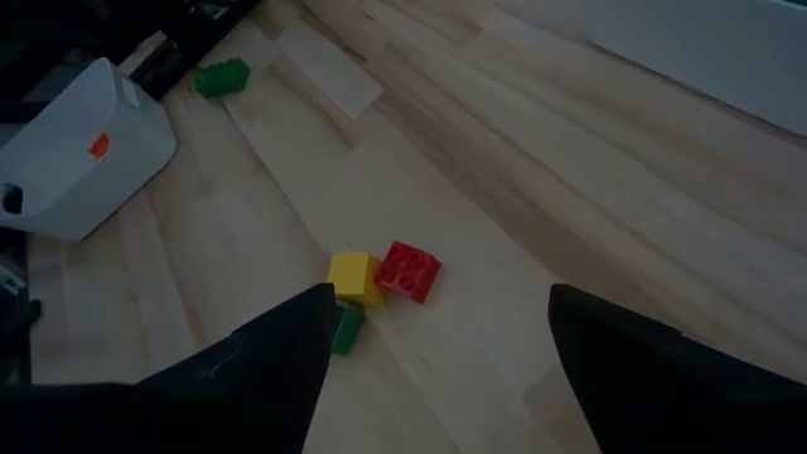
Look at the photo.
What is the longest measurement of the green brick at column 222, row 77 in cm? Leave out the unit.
7.2

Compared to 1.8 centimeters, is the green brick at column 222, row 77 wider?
Yes.

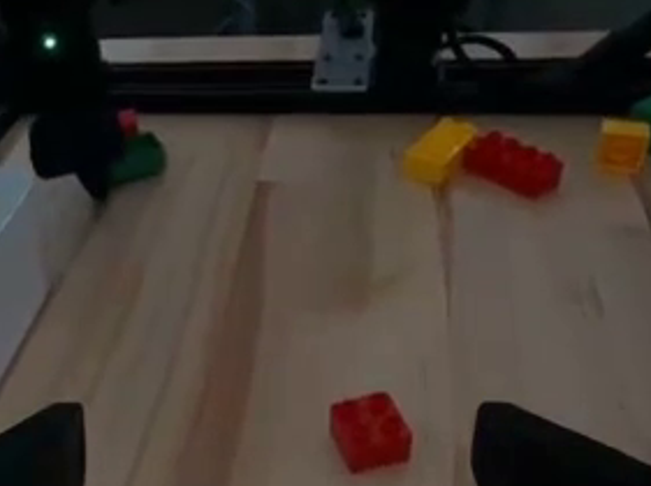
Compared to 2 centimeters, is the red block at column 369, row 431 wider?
Yes.

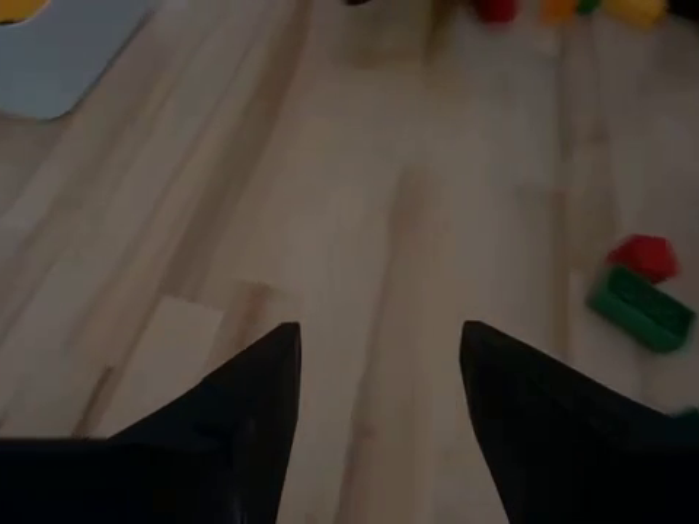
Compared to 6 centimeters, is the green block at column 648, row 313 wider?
No.

